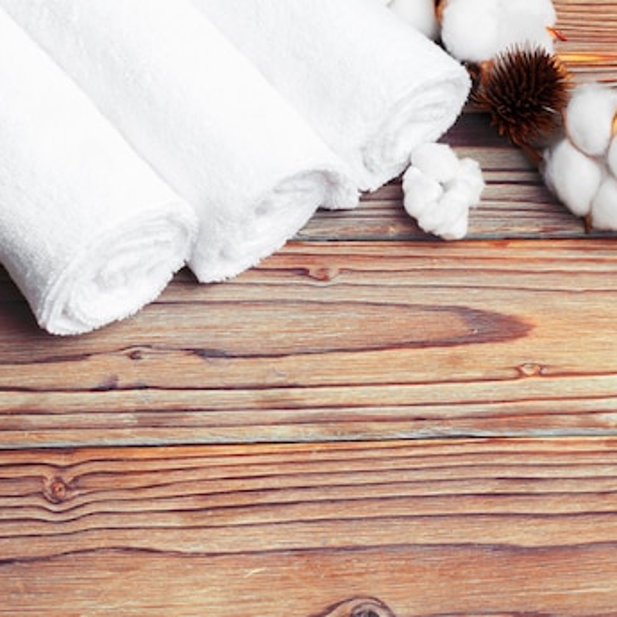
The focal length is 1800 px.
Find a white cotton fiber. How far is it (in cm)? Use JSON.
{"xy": [442, 190], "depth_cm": 92.9}
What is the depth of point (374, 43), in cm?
89.8
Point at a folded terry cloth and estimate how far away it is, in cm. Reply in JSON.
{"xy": [167, 84], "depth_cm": 87.6}
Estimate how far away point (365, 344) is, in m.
0.908
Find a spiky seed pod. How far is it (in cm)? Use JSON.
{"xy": [524, 95], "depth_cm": 93.0}
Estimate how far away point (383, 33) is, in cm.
90.5
